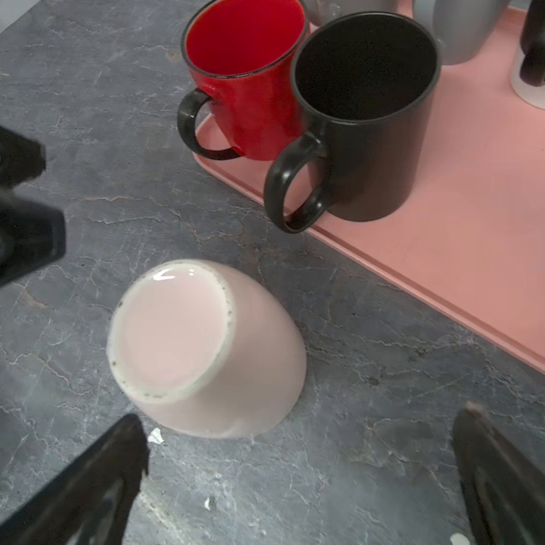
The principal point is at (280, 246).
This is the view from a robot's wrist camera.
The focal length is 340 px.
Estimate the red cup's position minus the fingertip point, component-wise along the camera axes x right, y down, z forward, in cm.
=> (-3.9, -20.3, 17.0)
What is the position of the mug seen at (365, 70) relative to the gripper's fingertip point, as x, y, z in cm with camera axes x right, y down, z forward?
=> (4.5, -15.4, 12.5)
